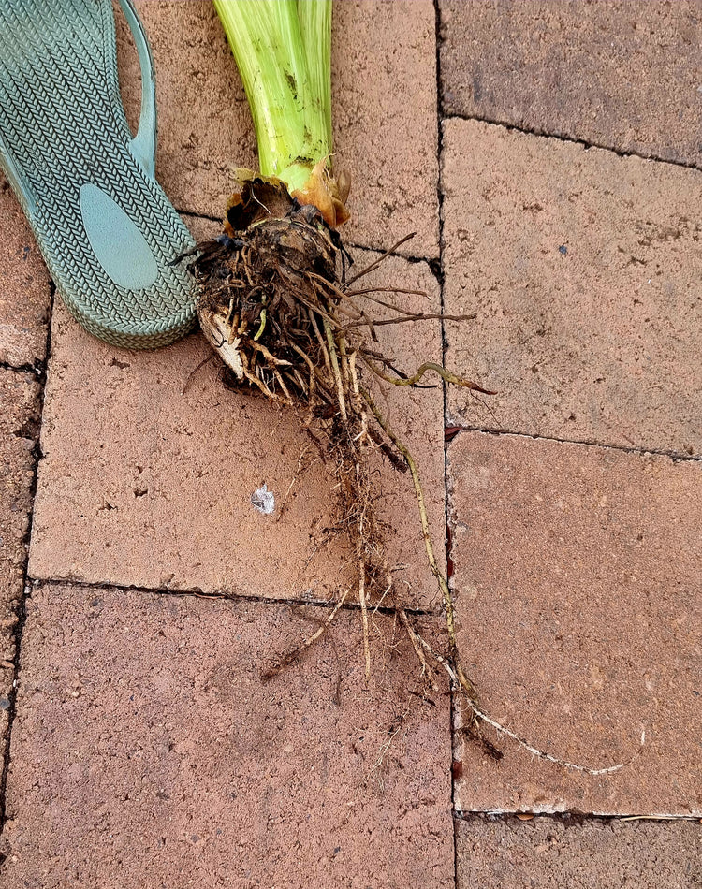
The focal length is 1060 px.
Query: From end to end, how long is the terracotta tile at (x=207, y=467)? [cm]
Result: 20.2 cm
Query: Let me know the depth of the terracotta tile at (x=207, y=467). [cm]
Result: 53.6 cm
